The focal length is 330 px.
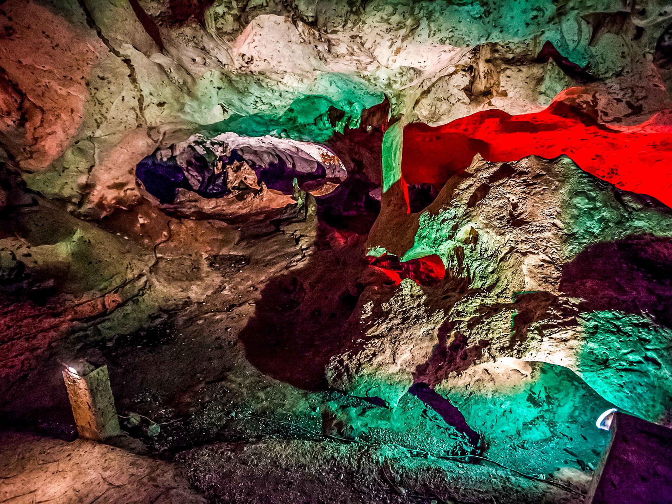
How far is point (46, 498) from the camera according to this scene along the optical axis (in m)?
2.24

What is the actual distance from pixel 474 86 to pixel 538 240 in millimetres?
2103

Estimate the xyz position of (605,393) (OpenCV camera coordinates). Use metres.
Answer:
(1.81, 0.95, 2.25)

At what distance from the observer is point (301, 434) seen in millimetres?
2910

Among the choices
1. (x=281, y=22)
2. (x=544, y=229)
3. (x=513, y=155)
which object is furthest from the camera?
(x=513, y=155)

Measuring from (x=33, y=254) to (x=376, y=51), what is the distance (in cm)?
499

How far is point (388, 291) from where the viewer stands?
3775 millimetres

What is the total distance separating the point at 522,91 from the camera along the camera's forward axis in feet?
11.9

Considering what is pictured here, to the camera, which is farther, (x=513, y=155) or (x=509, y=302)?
(x=513, y=155)

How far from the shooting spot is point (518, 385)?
10.3ft

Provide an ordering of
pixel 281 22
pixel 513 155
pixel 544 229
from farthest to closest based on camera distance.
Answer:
pixel 513 155, pixel 281 22, pixel 544 229

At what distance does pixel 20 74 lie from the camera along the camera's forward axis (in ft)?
11.3

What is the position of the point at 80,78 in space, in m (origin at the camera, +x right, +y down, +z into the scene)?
(-2.84, -1.93, 3.61)

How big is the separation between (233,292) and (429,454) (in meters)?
3.55

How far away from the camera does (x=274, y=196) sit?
27.3 ft

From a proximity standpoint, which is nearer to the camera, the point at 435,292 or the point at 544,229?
the point at 544,229

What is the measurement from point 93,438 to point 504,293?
3.64m

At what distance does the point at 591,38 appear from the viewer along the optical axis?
3.13 meters

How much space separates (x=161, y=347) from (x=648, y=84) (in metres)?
6.02

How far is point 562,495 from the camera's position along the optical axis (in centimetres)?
236

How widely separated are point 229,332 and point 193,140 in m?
3.39

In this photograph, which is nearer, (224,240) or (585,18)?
(585,18)

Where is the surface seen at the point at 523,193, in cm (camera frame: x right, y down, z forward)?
(159, -50, 283)
